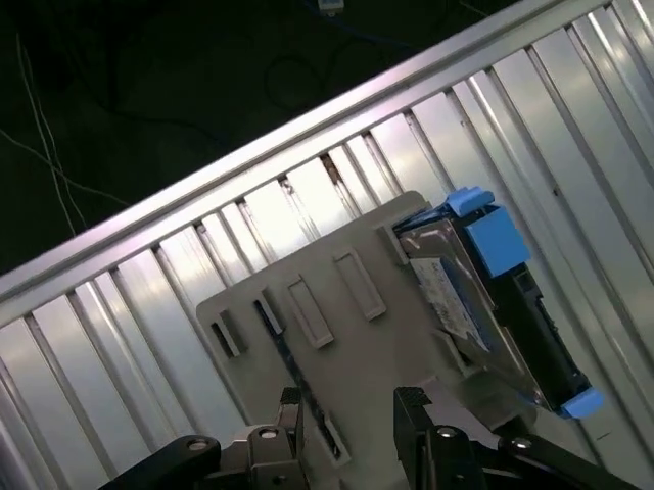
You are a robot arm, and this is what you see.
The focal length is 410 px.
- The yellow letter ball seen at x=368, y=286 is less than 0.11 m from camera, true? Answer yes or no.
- Not visible.
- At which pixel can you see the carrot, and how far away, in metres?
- Not in view.
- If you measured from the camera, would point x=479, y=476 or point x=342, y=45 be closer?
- Point x=479, y=476.
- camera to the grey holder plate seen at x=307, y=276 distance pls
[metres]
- Approximately 0.328 m.
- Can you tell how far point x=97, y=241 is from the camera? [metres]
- Approximately 0.334 m.
